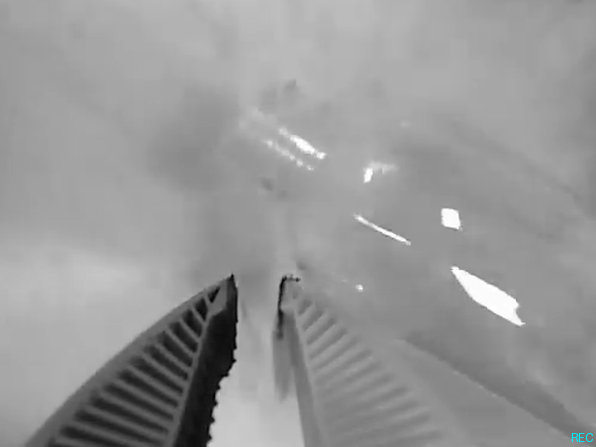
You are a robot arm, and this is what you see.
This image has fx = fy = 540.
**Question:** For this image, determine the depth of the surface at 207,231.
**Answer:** 5.0 inches

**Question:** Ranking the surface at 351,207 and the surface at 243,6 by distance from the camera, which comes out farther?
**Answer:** The surface at 351,207

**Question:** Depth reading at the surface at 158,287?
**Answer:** 5.3 inches

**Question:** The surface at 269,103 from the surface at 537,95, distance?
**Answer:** 2.3 inches

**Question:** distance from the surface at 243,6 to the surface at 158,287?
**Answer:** 2.7 inches

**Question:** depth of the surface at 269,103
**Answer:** 4.5 inches

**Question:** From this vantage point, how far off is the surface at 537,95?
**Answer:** 4.6 inches

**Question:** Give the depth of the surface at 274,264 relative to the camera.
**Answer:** 5.3 inches

